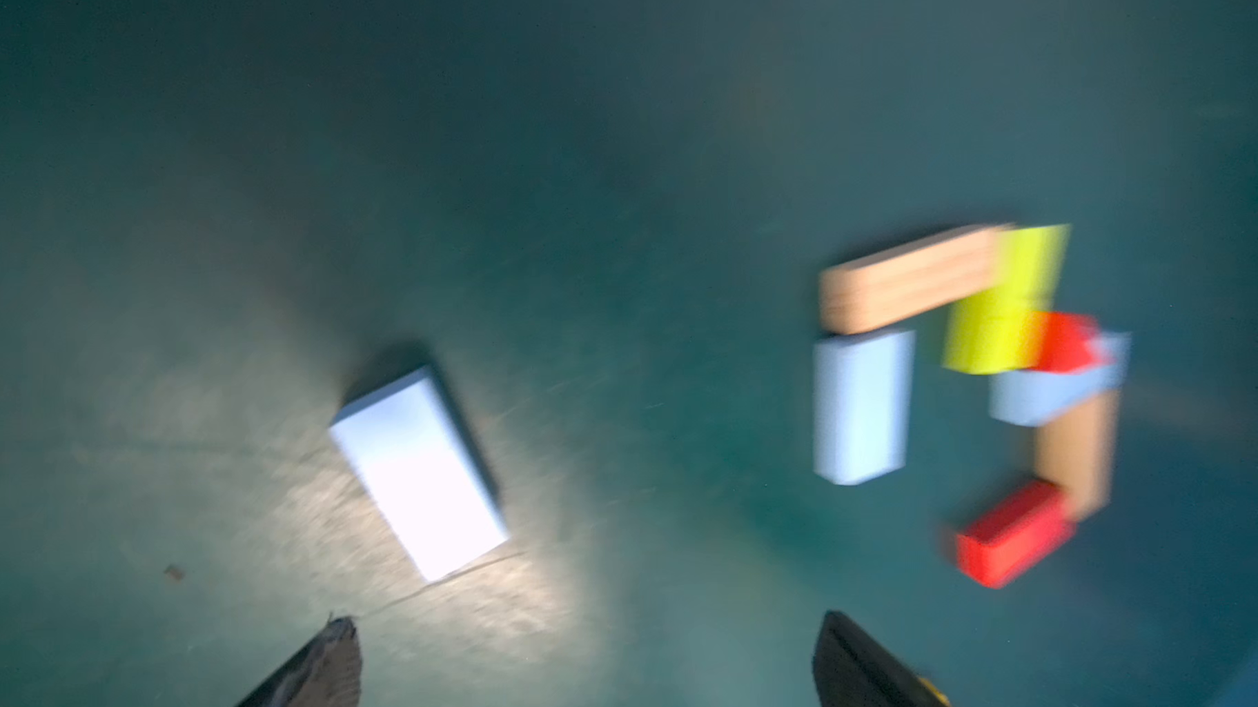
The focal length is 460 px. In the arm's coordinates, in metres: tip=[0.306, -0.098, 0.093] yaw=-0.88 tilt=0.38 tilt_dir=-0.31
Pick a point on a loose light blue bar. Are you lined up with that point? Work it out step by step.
Loose light blue bar: pixel (419, 476)
Where the gripper would land: (521, 430)
Offset right in the image: about -0.035 m
Offset up in the image: about -0.003 m
Image right, in the arm's axes = (cos(yaw), sin(yaw)) = (cos(-0.88), sin(-0.88)) = (0.637, -0.771)
Image up, in the arm's axes = (-sin(yaw), cos(yaw)) = (0.771, 0.637)
Move = offset right * image right + offset up * image up = -0.035 * (0.637, -0.771) + (-0.003) * (0.771, 0.637) = (-0.025, 0.025) m
New position = tip + move = (0.306, -0.098) + (-0.025, 0.025) = (0.281, -0.073) m
Distance to move = sqrt((-0.025)^2 + 0.025^2) = 0.035 m
Lined up (within 0.02 m)? 0.035 >= 0.02, so no
